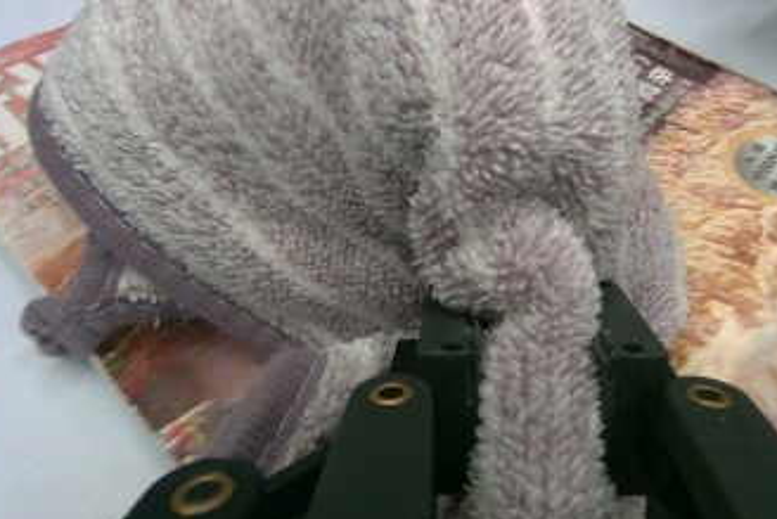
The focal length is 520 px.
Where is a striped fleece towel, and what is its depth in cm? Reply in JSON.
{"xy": [320, 159], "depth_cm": 8.5}
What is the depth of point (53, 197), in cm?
15.3
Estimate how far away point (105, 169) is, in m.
0.088
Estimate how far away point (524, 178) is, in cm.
7.7
